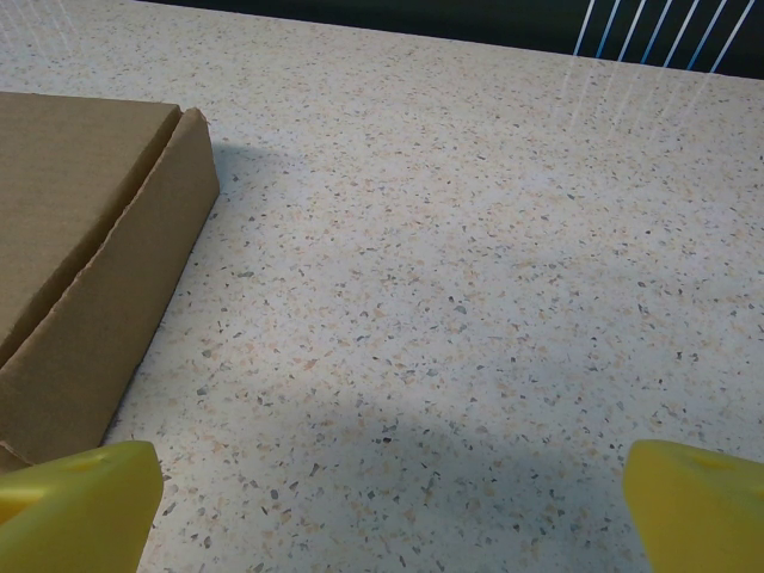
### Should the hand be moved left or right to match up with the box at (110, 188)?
left

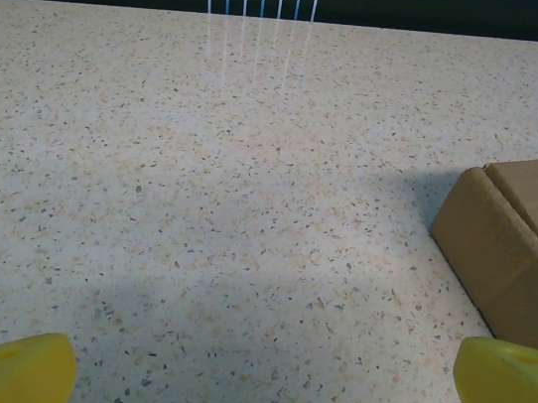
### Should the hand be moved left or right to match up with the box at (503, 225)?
right

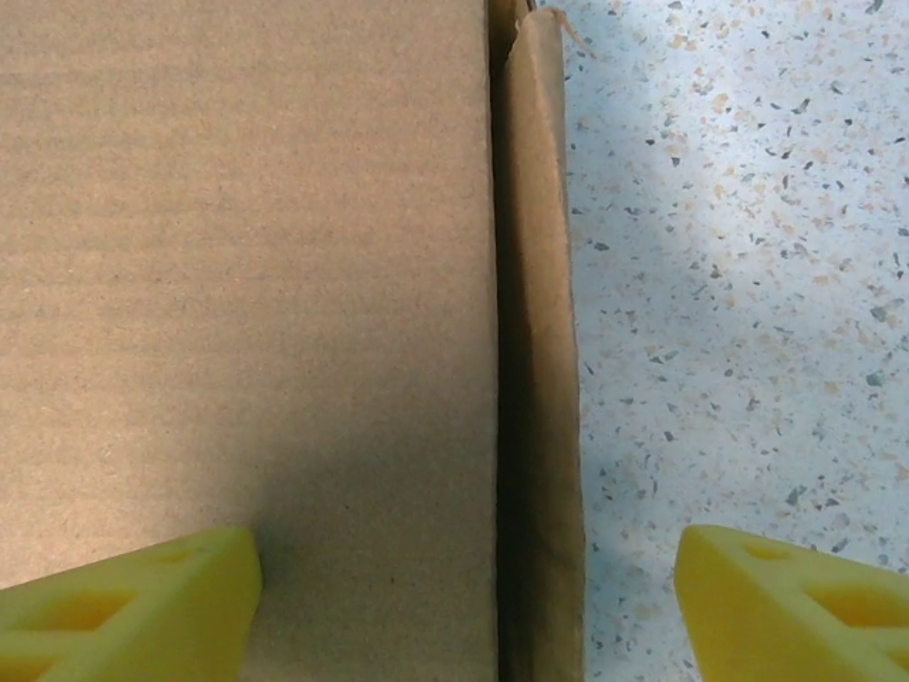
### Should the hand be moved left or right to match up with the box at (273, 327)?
left

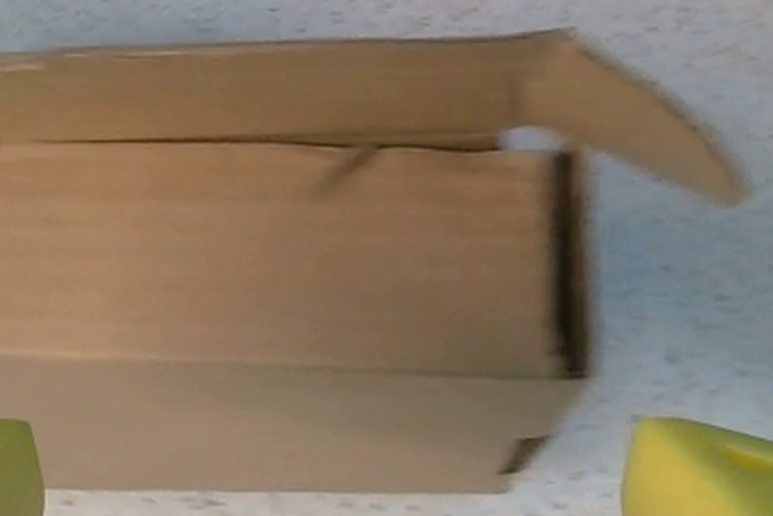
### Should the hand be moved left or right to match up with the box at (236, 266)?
left

